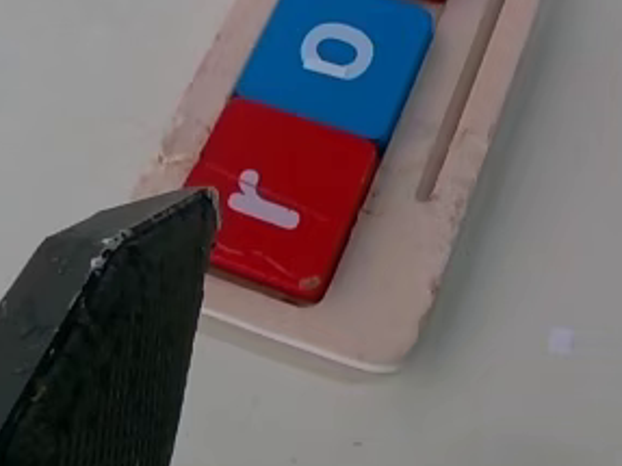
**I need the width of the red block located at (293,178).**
roughly 3.2 cm

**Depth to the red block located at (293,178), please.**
roughly 16.0 cm

